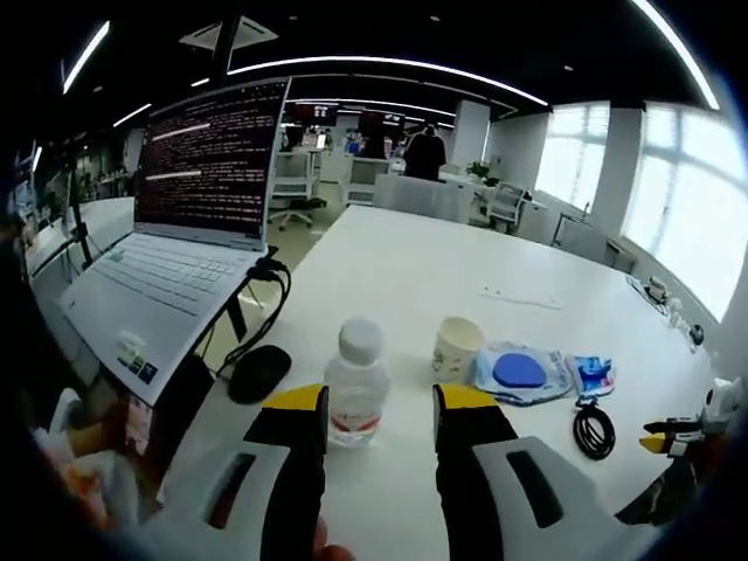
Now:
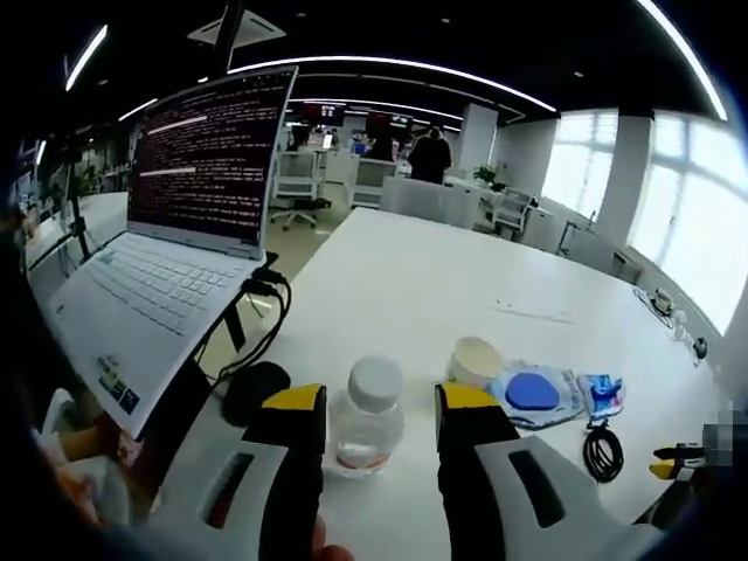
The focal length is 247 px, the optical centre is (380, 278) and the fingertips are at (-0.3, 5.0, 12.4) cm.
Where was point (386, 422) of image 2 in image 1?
[376, 377]
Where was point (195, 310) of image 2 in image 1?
[206, 294]
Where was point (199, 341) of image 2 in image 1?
[211, 320]
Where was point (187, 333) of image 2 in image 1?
[200, 313]
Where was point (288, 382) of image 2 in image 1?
[289, 363]
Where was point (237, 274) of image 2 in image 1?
[242, 263]
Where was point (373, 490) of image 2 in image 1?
[368, 461]
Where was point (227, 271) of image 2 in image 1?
[233, 261]
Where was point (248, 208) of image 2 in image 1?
[251, 206]
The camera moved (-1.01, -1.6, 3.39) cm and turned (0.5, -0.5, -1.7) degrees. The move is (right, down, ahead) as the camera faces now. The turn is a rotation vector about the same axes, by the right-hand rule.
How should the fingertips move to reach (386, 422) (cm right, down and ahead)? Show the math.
Same point in image 1: (376, 377)
Lens distortion: too large to triangulate
Estimated depth: about 13.1 cm
Right of the camera: about 0.3 cm
Down from the camera: about 8.7 cm
From the fingertips = (right, down, depth) - fingertips = (0.3, 8.7, 13.1) - (-0.3, 5.0, 12.4) = (0.6, 3.7, 0.7) cm
If I closed now, would that point be between the fingertips? no
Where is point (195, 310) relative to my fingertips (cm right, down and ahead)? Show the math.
Same point in image 1: (206, 294)
Lens distortion: too large to triangulate
Estimated depth: about 18.0 cm
Right of the camera: about -17.1 cm
Down from the camera: about 2.9 cm
From the fingertips = (right, down, depth) - fingertips = (-17.1, 2.9, 18.0) - (-0.3, 5.0, 12.4) = (-16.8, -2.1, 5.6) cm
If I closed now, would that point be between the fingertips? no
